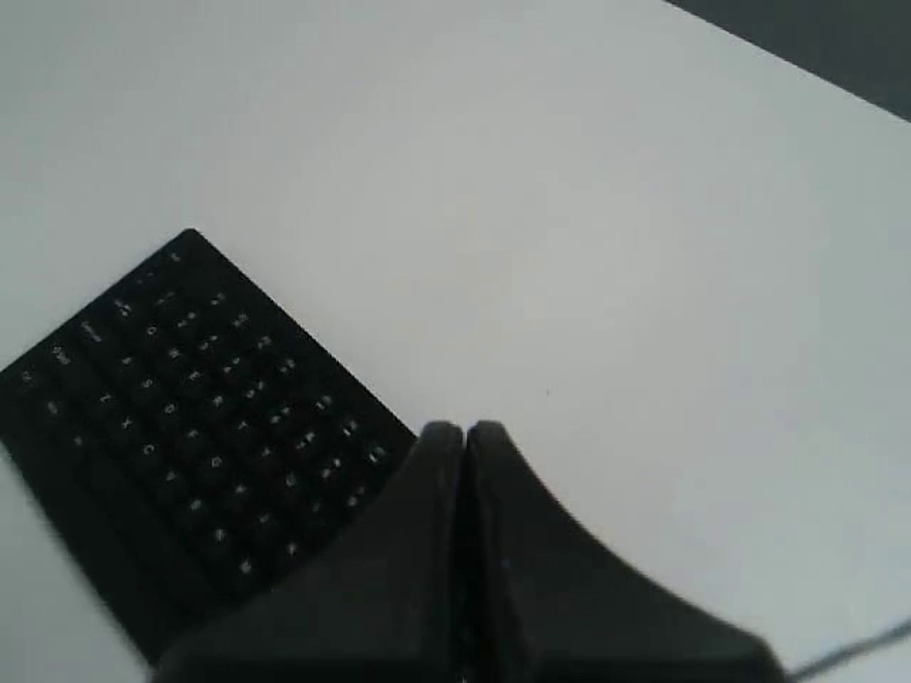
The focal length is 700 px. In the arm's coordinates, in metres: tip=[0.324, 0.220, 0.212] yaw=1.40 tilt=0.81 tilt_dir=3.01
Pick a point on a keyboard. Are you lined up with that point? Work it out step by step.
Keyboard: at (191, 441)
Going straight down, the gripper lands at: (466, 599)
Error right in the picture ~ -0.133 m
Error up in the picture ~ 0.068 m
Picture right, in the arm's axes = (cos(yaw), sin(yaw)) = (cos(1.40), sin(1.40)) = (0.170, 0.985)
Picture up, in the arm's axes = (-sin(yaw), cos(yaw)) = (-0.985, 0.170)
Move = error right * picture right + error up * picture up = -0.133 * (0.170, 0.985) + 0.068 * (-0.985, 0.170) = (-0.090, -0.119) m
Goal = tip + move = (0.324, 0.220) + (-0.090, -0.119) = (0.234, 0.101) m
Distance to move = sqrt((-0.090)**2 + (-0.119)**2) = 0.149 m
Lined up (within 0.02 m)? 0.149 >= 0.02, so no
